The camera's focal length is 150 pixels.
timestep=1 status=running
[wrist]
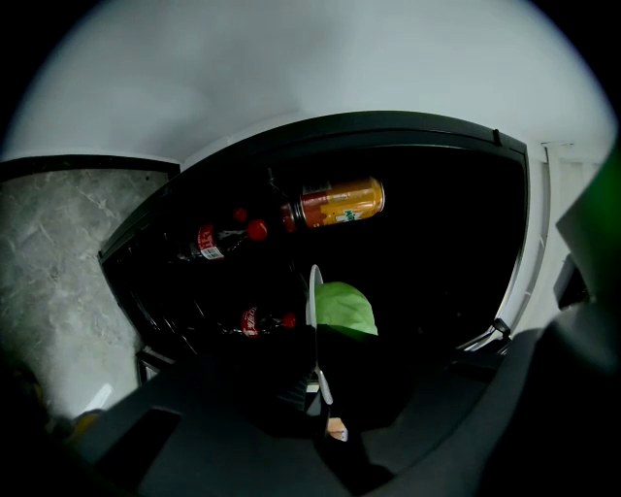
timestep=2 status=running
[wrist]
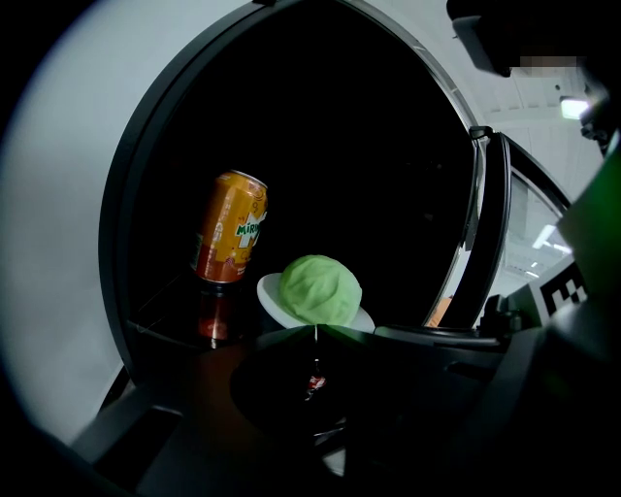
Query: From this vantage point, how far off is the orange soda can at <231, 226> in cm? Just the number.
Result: 12.1
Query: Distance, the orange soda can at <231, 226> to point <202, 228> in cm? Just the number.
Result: 2.9
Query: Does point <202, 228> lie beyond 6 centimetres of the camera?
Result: Yes
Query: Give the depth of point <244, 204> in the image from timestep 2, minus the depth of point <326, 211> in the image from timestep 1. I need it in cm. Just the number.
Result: -4.2
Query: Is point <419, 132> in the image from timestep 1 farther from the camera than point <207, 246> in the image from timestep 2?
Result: No
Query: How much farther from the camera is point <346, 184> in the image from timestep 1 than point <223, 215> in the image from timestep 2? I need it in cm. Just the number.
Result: 3.9
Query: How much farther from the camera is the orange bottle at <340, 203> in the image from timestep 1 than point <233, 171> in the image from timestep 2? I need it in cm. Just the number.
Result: 4.3
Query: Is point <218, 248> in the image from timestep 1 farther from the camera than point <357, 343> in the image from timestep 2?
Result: Yes
